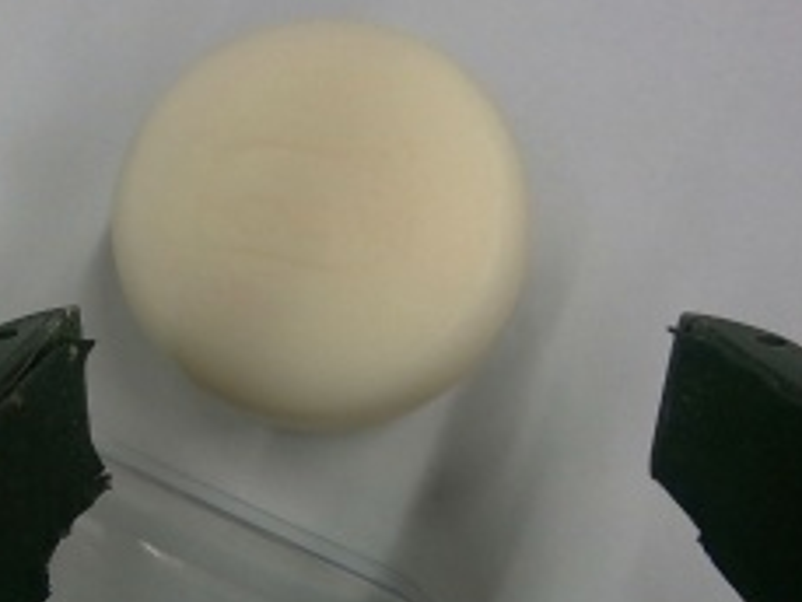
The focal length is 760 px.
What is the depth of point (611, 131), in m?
0.15
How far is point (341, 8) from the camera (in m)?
0.16
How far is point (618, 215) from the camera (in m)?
0.15
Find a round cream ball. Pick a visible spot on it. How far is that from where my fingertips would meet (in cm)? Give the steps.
Where the fingertips would meet: at (369, 383), depth: about 11.4 cm
Round cream ball: at (323, 225), depth: about 11.3 cm
Forward = object depth - fingertip depth = 11.3 - 11.4 = -0.1 cm
Right of the fingertips: about -0.7 cm
Down from the fingertips: about -2.3 cm
Total distance = sqrt(forward^2 + right^2 + down^2) = sqrt((-0.1)^2 + (-0.7)^2 + (-2.3)^2) = 2.4 cm
